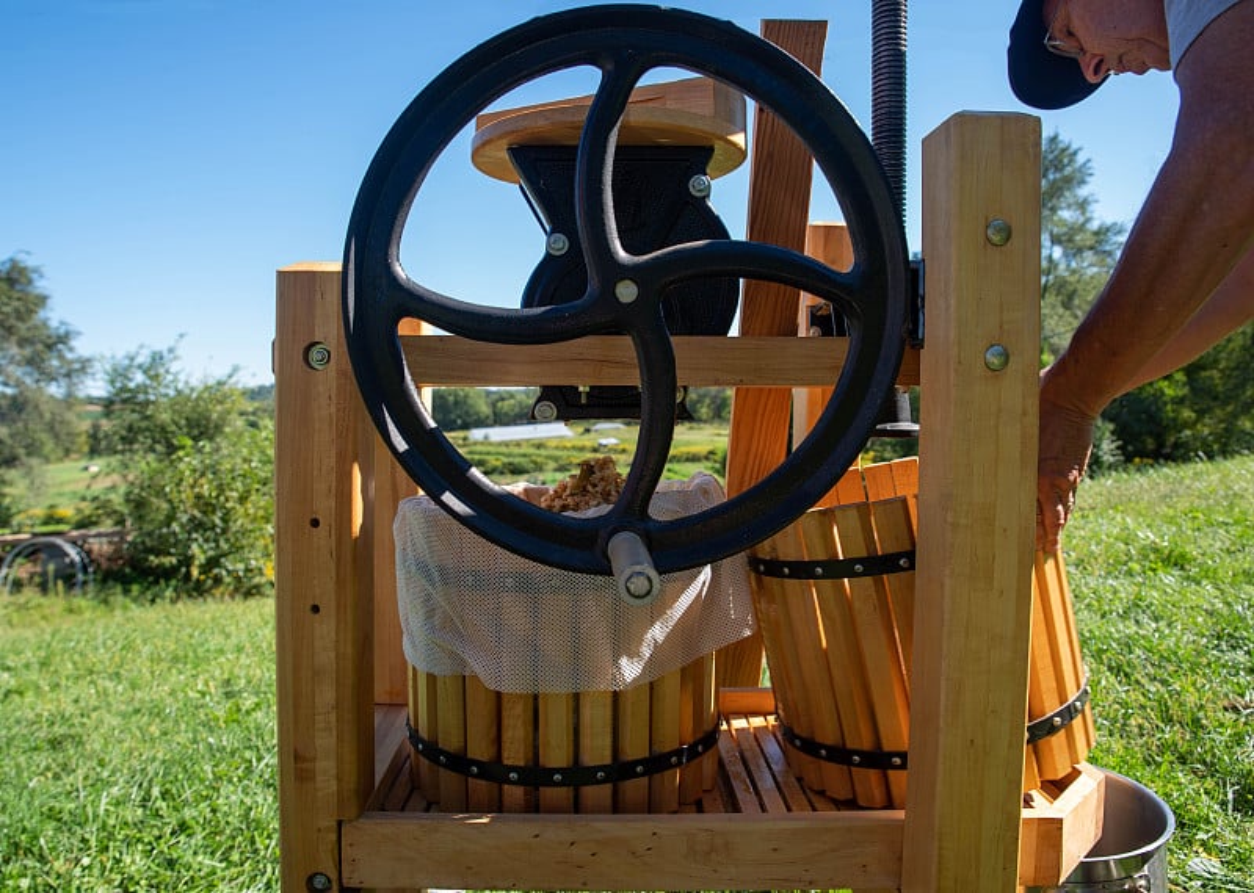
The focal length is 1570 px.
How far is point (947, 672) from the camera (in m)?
1.49
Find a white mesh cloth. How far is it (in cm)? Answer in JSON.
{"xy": [557, 608], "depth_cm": 160.3}
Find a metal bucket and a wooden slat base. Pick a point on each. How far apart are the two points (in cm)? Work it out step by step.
Metal bucket: pixel (1126, 843), depth ≈ 197.7 cm
Wooden slat base: pixel (674, 843), depth ≈ 159.1 cm
Offset across the image ≈ 58.8 cm
Depth offset = 197.7 - 159.1 = 38.6 cm
Distance = √(offset across the image² + depth offset²) = √(58.8² + 38.6²) = 70.3 cm
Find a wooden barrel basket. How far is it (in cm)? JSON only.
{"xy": [872, 644], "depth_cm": 165.8}
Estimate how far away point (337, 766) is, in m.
1.58
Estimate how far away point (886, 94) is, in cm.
177.0
